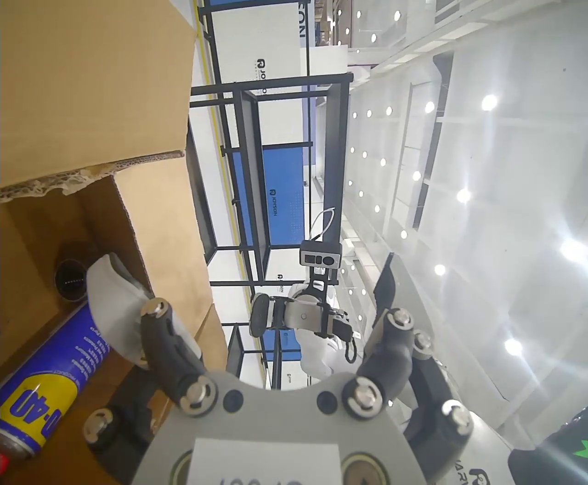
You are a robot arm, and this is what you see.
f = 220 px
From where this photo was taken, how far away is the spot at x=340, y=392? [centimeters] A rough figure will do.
Approx. 6 centimeters.
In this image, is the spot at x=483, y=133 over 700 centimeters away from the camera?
No.
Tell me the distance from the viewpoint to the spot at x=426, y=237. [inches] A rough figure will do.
Approx. 202 inches.
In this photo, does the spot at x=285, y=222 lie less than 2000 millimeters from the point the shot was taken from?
No.
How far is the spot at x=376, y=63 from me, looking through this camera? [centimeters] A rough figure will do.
Approx. 465 centimeters.
